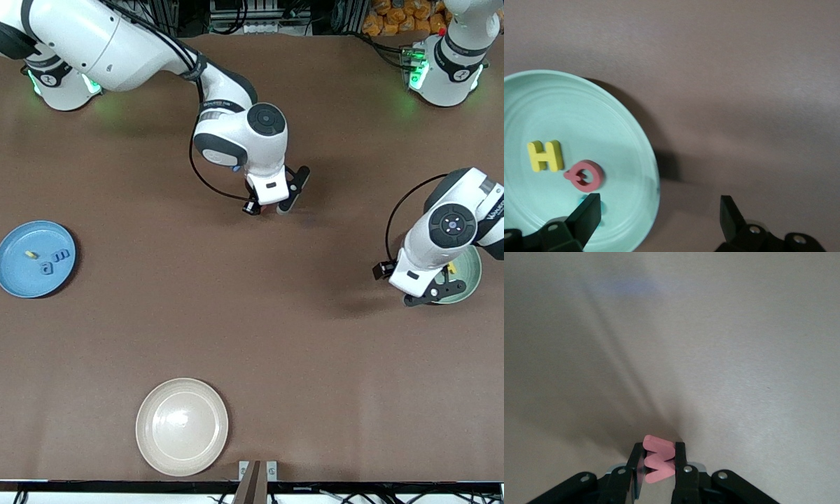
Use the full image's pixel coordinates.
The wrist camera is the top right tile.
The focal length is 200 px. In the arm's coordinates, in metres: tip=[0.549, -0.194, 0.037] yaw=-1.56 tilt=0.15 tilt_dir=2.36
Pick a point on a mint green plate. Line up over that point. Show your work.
Mint green plate: pixel (572, 115)
Spot straight below the gripper: (668, 180)
Gap right in the image: about -0.093 m
Gap up in the image: about 0.068 m
Image right, in the arm's axes = (cos(yaw), sin(yaw)) = (cos(-1.56), sin(-1.56)) = (0.011, -1.000)
Image up, in the arm's axes = (-sin(yaw), cos(yaw)) = (1.000, 0.011)
Move = gap right * image right + gap up * image up = -0.093 * (0.011, -1.000) + 0.068 * (1.000, 0.011) = (0.067, 0.094) m
New position = tip + move = (0.549, -0.194) + (0.067, 0.094) = (0.616, -0.100) m
Distance to move = sqrt(0.067^2 + 0.094^2) = 0.115 m
Lined up before the move (within 0.02 m)? 0.115 >= 0.02, so no
